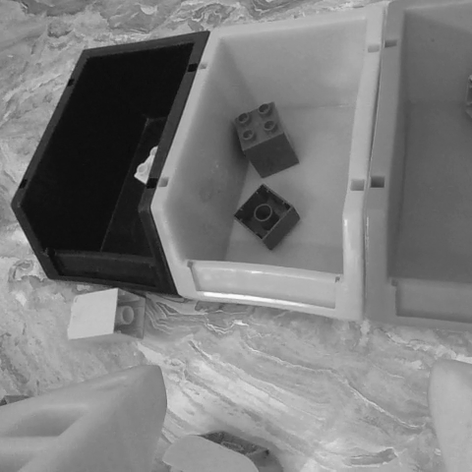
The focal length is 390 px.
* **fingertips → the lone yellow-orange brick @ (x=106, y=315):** 8in
